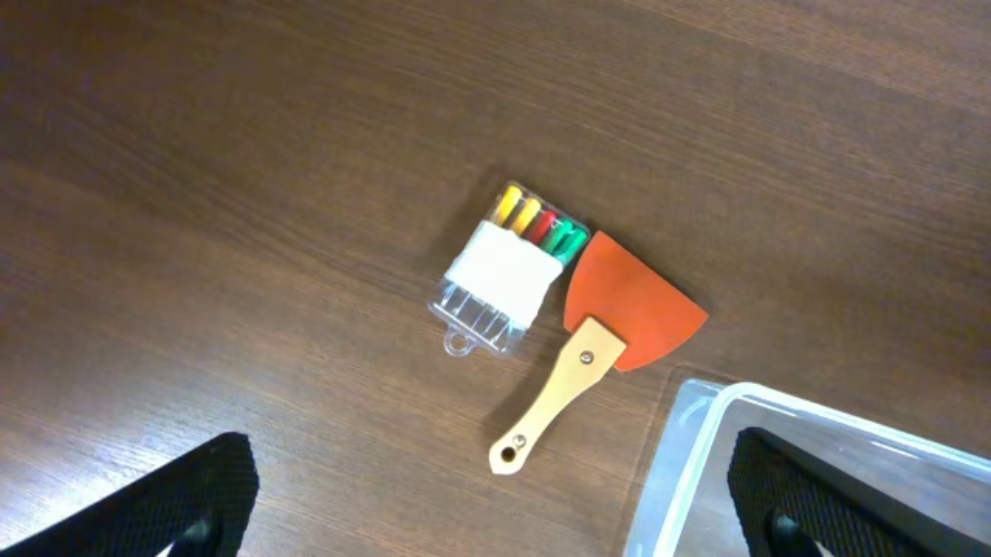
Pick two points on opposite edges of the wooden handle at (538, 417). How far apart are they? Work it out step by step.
True size ≈ 12.8 cm
Opposite edges: (494, 472), (607, 331)
Apparent size = sqrt((607 - 494)^2 + (472 - 331)^2) = 181 px
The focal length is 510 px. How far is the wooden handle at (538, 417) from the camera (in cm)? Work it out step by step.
Depth = focal length * true size / apparent size = 510 * 12.8 / 181 = 36.1 cm
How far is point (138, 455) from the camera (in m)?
0.388
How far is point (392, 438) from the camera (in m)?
0.377
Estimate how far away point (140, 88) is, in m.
0.406
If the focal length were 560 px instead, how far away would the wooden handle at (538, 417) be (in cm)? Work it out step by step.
Depth = focal length * true size / apparent size = 560 * 12.8 / 181 = 39.6 cm
